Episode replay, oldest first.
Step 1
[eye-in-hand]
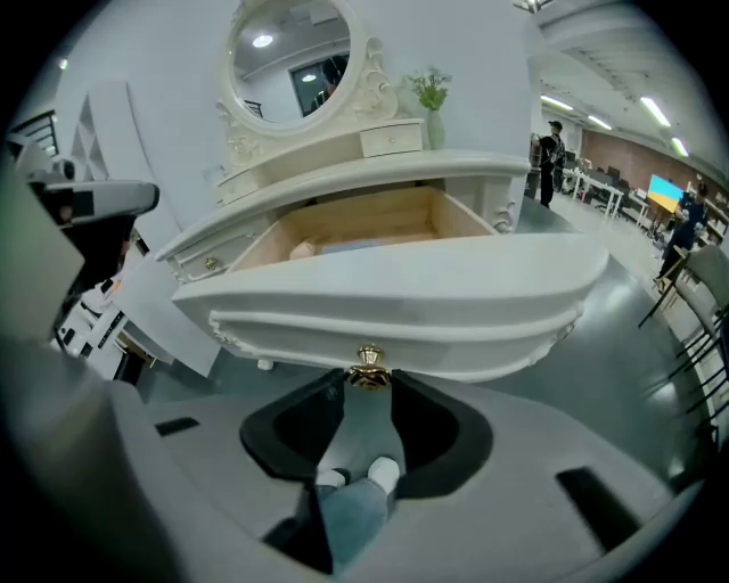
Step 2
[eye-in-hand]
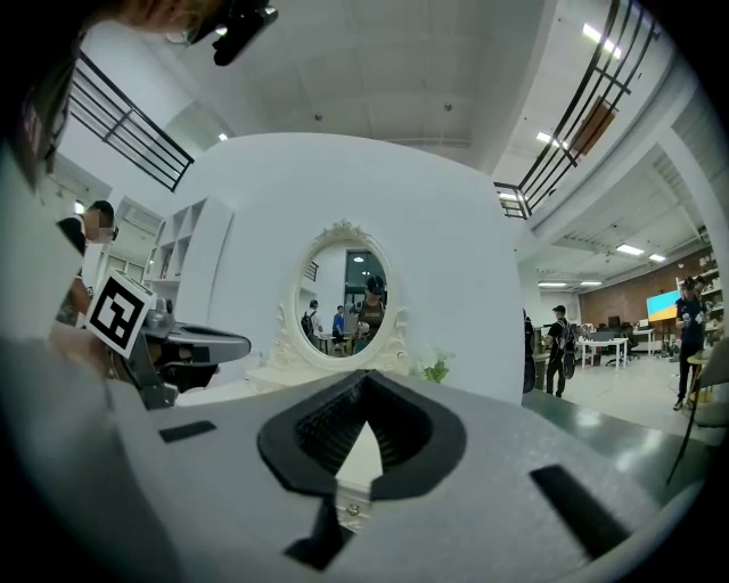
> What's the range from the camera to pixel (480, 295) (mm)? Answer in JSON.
{"value_mm": 706}
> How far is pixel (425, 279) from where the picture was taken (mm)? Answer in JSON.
{"value_mm": 753}
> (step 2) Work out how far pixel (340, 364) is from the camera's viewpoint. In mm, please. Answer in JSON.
{"value_mm": 698}
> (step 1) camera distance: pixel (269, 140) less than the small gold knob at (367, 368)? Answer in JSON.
{"value": false}
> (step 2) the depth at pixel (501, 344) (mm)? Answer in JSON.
{"value_mm": 641}
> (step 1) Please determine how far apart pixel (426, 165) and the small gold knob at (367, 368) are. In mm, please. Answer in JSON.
{"value_mm": 254}
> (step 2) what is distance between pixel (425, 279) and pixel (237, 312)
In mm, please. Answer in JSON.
{"value_mm": 1066}
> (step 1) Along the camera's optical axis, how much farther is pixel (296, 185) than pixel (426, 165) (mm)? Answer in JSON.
{"value_mm": 41}
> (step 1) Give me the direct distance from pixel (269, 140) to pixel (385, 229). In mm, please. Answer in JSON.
{"value_mm": 586}
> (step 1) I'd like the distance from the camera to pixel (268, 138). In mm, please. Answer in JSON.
{"value_mm": 457}
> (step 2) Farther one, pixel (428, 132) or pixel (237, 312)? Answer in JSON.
{"value": "pixel (428, 132)"}
